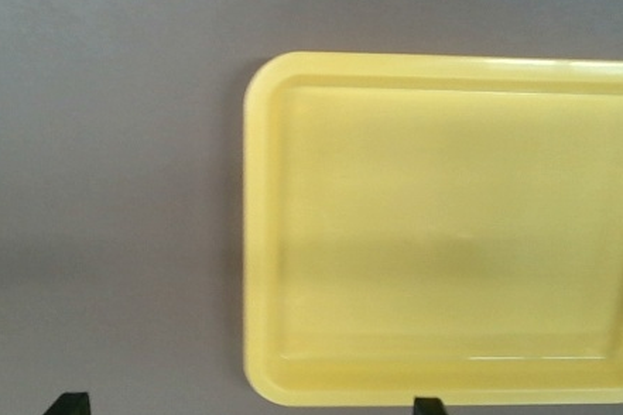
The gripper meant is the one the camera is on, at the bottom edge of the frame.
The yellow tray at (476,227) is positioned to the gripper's right.
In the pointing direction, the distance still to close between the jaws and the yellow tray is 25.9 centimeters.
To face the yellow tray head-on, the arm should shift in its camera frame up.
